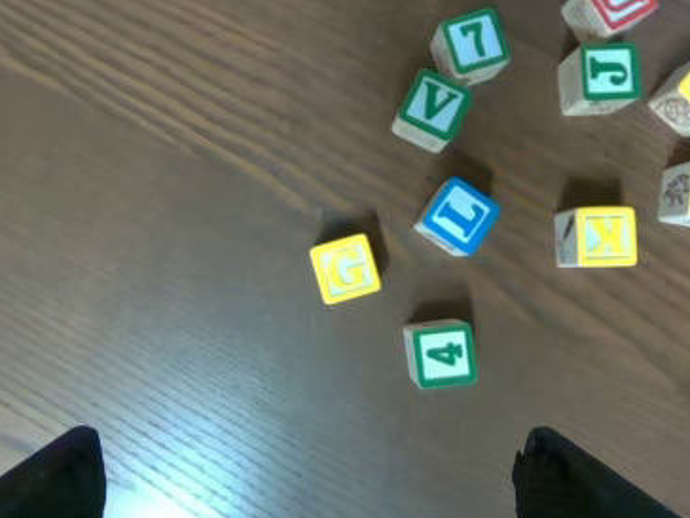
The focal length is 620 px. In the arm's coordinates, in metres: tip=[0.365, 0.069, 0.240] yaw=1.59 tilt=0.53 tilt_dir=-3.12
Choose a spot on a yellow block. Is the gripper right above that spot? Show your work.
Yellow block: pixel (345, 270)
Where the gripper would land: (302, 339)
Error right in the image: about 0.022 m
Error up in the image: about 0.038 m
Image right, in the arm's axes = (cos(yaw), sin(yaw)) = (cos(1.59), sin(1.59)) = (-0.019, 1.000)
Image up, in the arm's axes = (-sin(yaw), cos(yaw)) = (-1.000, -0.019)
Move = error right * image right + error up * image up = 0.022 * (-0.019, 1.000) + 0.038 * (-1.000, -0.019) = (-0.038, 0.021) m
Goal = tip + move = (0.365, 0.069) + (-0.038, 0.021) = (0.327, 0.090) m
Length of the move = sqrt((-0.038)^2 + 0.021^2) = 0.043 m
Lined up (within 0.02 m)? 0.043 >= 0.02, so no
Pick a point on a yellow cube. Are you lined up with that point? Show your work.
Yellow cube: pixel (594, 228)
Where the gripper would land: (302, 339)
Error right in the image: about 0.148 m
Error up in the image: about 0.061 m
Image right, in the arm's axes = (cos(yaw), sin(yaw)) = (cos(1.59), sin(1.59)) = (-0.019, 1.000)
Image up, in the arm's axes = (-sin(yaw), cos(yaw)) = (-1.000, -0.019)
Move = error right * image right + error up * image up = 0.148 * (-0.019, 1.000) + 0.061 * (-1.000, -0.019) = (-0.064, 0.147) m
Goal = tip + move = (0.365, 0.069) + (-0.064, 0.147) = (0.301, 0.216) m
Length of the move = sqrt((-0.064)^2 + 0.147^2) = 0.160 m
Lined up (within 0.02 m)? 0.160 >= 0.02, so no
